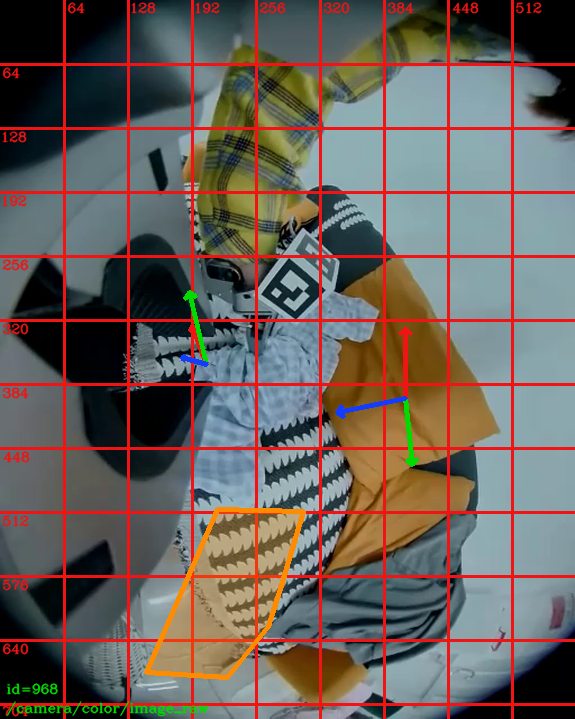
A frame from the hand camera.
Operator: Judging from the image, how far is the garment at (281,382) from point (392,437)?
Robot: Looks like 9.8 inches.
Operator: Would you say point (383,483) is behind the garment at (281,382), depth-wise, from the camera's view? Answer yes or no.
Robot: Yes.
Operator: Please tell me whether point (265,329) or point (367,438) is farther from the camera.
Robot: Point (367,438) is further.
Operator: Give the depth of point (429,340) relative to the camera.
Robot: Estimated at 11.6 inches.
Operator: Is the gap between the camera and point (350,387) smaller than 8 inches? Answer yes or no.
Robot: No.
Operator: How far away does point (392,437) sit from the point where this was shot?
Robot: The depth is 11.6 inches.
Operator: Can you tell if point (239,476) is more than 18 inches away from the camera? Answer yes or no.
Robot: No.
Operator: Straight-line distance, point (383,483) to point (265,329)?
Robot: 16.6 inches
